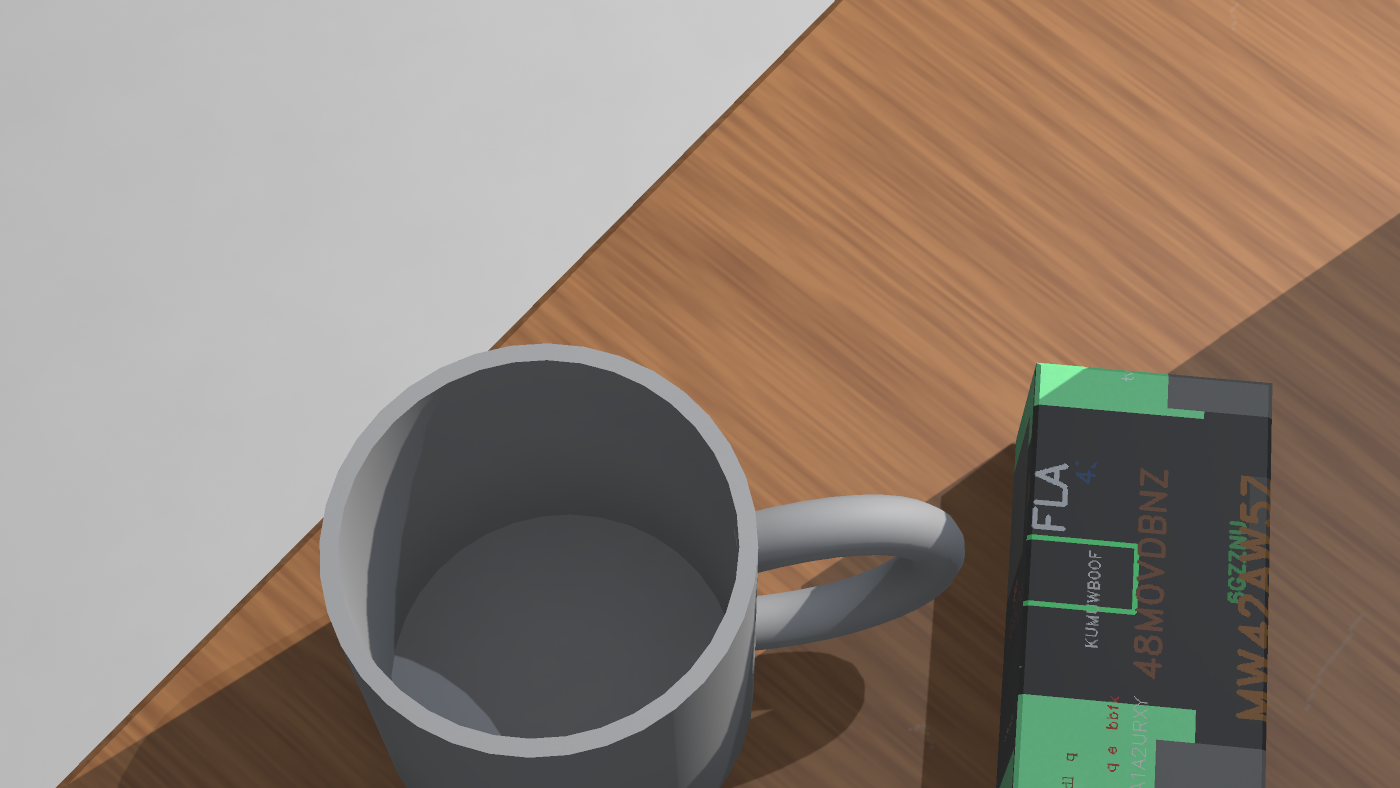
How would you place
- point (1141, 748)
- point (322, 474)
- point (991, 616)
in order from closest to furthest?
point (1141, 748), point (991, 616), point (322, 474)

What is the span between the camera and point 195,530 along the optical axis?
1.458 m

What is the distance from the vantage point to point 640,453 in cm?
46.1

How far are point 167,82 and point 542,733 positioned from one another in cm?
114.9

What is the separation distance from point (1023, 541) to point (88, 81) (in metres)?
1.196

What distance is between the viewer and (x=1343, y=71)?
0.540m

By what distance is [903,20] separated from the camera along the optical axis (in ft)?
1.791

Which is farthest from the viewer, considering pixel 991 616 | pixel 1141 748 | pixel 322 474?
pixel 322 474

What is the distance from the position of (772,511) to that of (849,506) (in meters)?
0.013

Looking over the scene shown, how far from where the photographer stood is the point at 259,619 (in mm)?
497

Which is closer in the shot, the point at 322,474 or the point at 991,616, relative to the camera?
the point at 991,616

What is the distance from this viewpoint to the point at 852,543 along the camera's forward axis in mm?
432

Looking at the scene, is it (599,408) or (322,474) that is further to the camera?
(322,474)

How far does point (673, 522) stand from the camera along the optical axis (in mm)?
483

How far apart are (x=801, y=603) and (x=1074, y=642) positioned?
5.0 cm

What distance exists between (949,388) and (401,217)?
3.435 ft

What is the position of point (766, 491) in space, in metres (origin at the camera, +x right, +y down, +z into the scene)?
(0.013, 0.019, 0.506)

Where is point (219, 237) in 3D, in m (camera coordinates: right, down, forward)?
(-0.277, -0.090, 1.528)

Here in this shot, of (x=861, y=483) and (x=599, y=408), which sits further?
(x=861, y=483)

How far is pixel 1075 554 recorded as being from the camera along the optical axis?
1.509ft

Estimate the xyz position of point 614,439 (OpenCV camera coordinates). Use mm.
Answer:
(-15, 8, 460)

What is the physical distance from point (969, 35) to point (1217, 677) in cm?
15.7

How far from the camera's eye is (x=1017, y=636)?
1.521 ft
